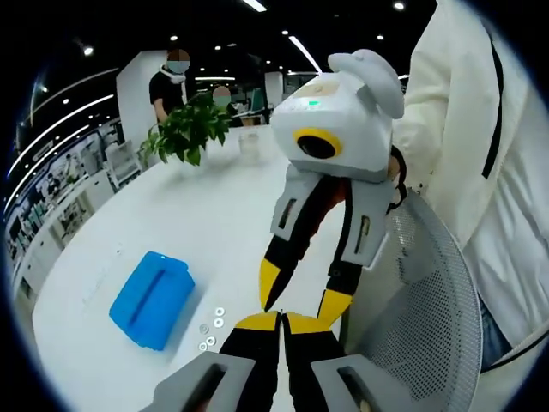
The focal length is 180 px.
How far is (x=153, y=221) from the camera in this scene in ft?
1.501

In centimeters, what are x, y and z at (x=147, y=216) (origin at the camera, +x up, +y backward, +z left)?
(2.3, -48.1, 46.0)

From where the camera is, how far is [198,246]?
37.2cm

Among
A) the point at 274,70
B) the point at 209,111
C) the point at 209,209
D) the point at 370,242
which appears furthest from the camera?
the point at 274,70

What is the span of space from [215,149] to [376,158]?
1.088 metres

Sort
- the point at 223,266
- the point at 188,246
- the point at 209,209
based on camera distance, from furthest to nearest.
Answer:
1. the point at 209,209
2. the point at 188,246
3. the point at 223,266

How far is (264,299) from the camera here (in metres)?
0.147

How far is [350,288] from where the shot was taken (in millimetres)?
116

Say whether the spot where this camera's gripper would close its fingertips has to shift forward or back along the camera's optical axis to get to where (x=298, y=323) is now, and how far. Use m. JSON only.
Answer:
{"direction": "back", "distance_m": 0.026}

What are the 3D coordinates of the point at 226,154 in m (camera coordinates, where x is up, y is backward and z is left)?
(0.354, -0.858, 0.297)

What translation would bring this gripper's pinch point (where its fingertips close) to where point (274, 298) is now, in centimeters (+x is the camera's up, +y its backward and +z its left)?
(-0.7, -3.4, 1.2)

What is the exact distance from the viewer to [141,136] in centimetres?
214.7

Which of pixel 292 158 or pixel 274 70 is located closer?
pixel 292 158

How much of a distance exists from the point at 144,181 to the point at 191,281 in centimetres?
81.1

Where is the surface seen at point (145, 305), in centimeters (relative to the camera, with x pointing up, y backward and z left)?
(-15.8, -24.6, 26.7)

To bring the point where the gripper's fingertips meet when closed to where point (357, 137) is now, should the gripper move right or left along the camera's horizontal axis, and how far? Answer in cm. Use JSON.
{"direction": "right", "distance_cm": 3.2}

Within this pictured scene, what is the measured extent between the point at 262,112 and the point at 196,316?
1832mm

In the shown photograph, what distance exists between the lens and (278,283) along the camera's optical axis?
0.145 metres

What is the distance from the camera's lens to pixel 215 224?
0.428m

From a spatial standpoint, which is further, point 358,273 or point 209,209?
point 209,209

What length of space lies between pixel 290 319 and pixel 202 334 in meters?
0.218

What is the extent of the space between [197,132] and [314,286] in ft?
1.982

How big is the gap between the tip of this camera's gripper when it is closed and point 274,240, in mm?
56

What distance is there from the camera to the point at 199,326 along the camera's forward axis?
233 millimetres

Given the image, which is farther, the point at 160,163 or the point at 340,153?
the point at 160,163

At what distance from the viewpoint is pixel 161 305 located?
0.830 ft

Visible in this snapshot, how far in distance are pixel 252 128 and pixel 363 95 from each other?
5.370ft
